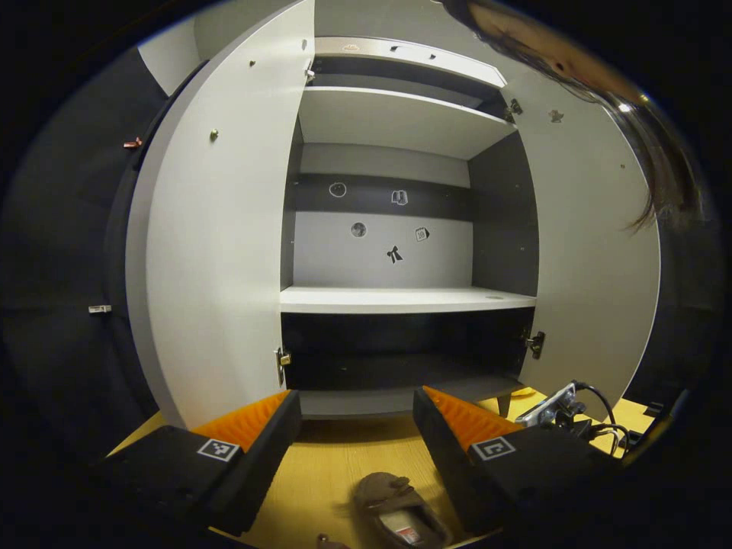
### From pixel (544, 159), how far is pixel (357, 253)? I need it in centimeters. Just the number.
51.4

### From pixel (213, 198), how far is pixel (252, 219)? I need it in centimeters. Just the number.
8.3

### From pixel (372, 433), how far is pixel (429, 412)? I need it in centimeters. Just the number.
38.1

### Distance of pixel (213, 198) from the lens? I need it in centimeters. Just the number.
12.8

### Which of these is closer to the viewer: pixel (544, 159) or pixel (252, 219)?
pixel (252, 219)

### Depth estimate for pixel (357, 253), please. I need it in centimeters. Just the number.
61.5

### Nearer to camera: pixel (429, 412), or pixel (372, 433)?
pixel (429, 412)

